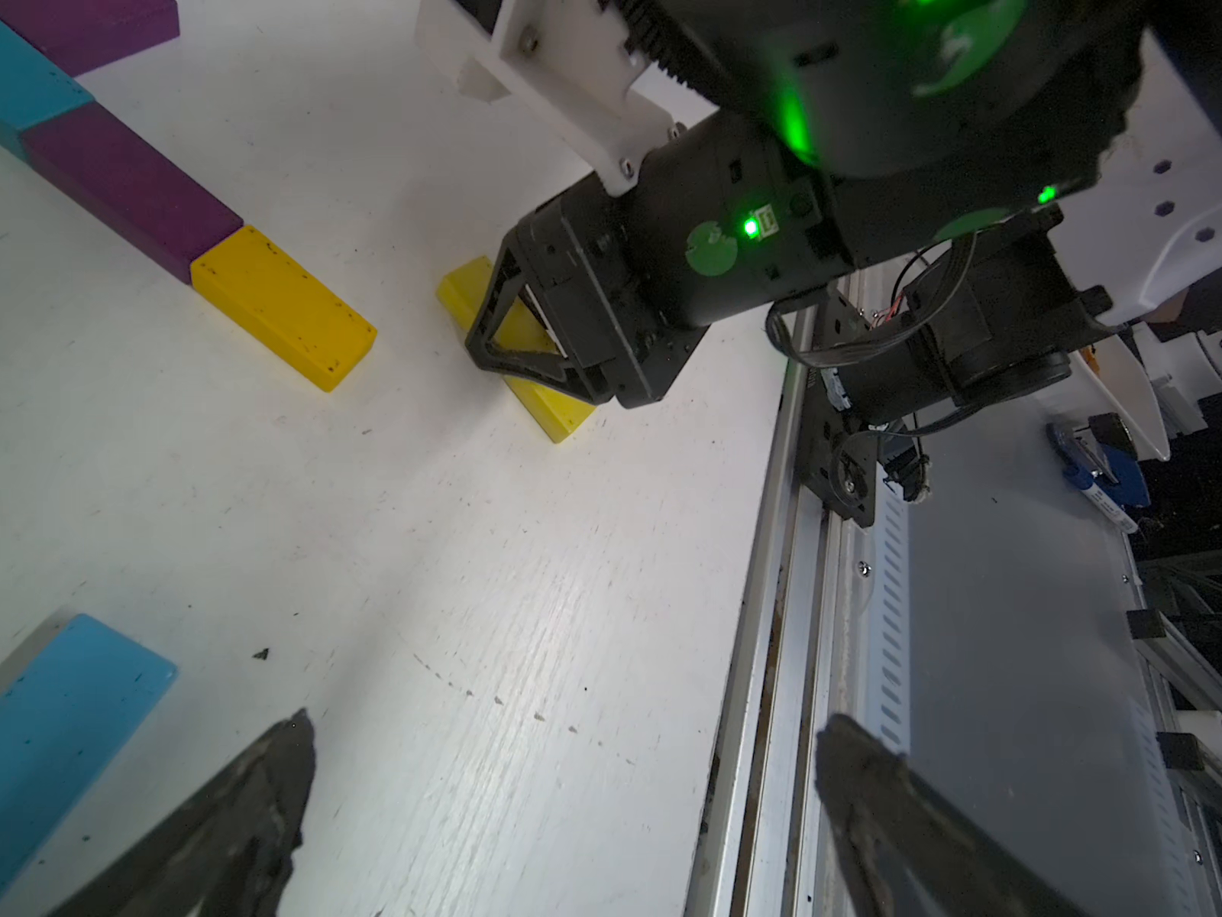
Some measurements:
depth to the lemon-yellow block at pixel (249, 278): 19.1 cm
the lemon-yellow block at pixel (249, 278) aperture needed: 3.1 cm
grip width for the magenta block at pixel (96, 160): 3.1 cm
